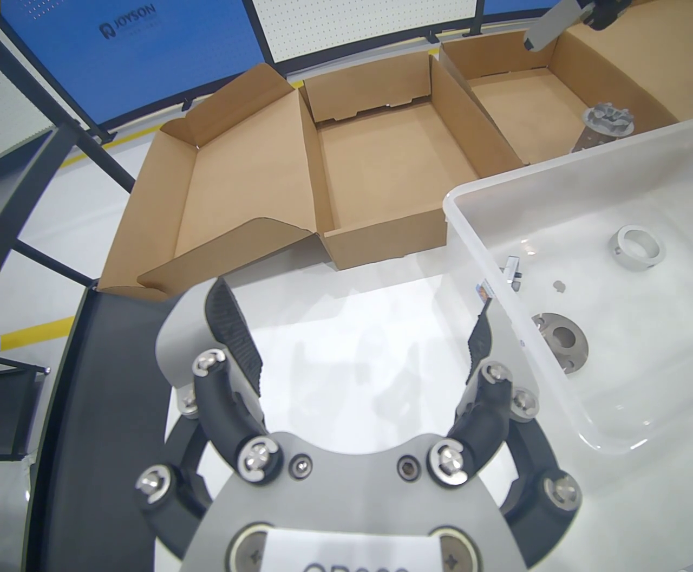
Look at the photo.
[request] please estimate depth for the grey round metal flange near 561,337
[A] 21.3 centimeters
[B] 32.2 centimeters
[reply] A
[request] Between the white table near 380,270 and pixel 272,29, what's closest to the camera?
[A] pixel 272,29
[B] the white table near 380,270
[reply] B
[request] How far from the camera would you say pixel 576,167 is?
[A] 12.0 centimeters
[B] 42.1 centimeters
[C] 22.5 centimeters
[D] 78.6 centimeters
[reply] C
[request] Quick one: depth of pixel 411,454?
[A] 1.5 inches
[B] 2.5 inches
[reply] B
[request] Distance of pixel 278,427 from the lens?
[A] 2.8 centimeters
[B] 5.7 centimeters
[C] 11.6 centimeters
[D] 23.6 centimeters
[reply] D
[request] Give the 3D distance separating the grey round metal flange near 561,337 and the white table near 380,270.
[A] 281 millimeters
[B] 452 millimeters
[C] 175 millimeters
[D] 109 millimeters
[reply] C
